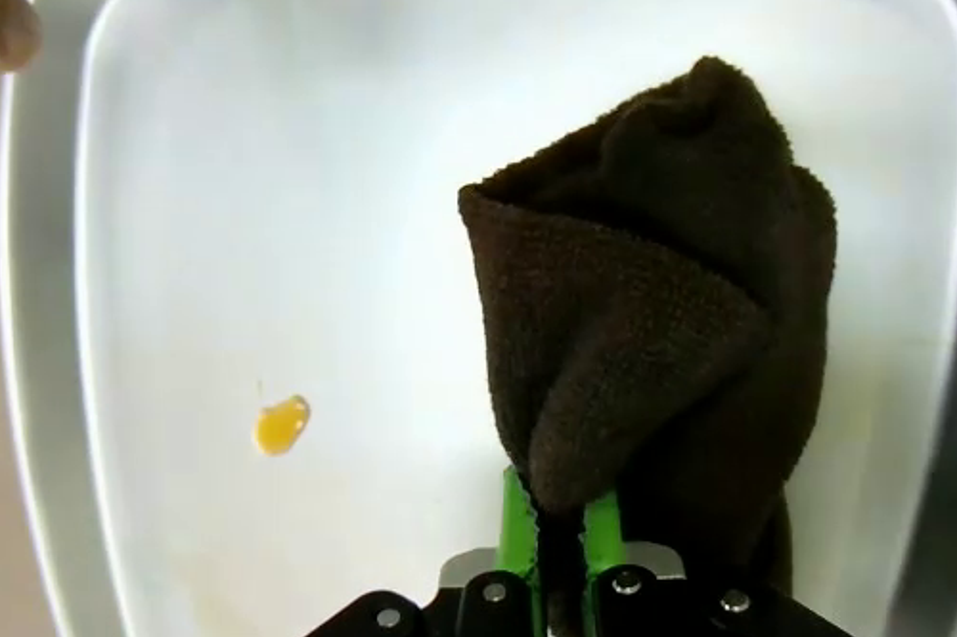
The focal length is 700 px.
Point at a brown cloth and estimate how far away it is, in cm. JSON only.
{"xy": [655, 255], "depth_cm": 12.0}
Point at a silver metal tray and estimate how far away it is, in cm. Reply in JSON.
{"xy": [307, 41], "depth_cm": 17.8}
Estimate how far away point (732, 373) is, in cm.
12.6
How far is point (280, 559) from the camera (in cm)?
20.4
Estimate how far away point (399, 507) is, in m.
0.192
